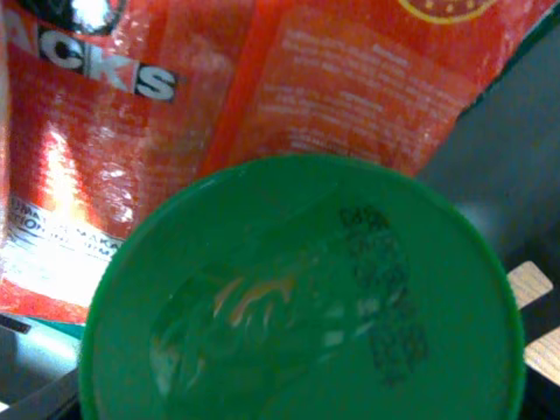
How far left/right must the TCP travel to sit in line with the large orange-red snack bag at pixel (124, 63)? Answer: Approximately 28 millimeters to the left.
Which way, up or down in its own camera frame, should the end effector shift to point directly at the large orange-red snack bag at pixel (124, 63)? Answer: Should be up.
